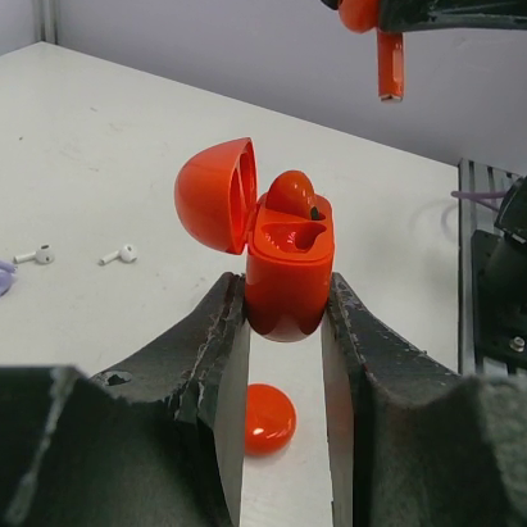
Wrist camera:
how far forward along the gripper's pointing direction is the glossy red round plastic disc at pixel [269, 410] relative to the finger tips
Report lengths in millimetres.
38 mm along the approach axis.
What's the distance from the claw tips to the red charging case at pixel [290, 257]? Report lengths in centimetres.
Something like 4.0 cm.
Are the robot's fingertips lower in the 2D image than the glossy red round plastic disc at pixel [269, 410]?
No.
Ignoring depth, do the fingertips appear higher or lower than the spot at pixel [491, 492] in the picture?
In the picture, the fingertips appear higher than the spot at pixel [491, 492].
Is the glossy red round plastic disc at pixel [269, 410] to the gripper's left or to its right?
Should be left.
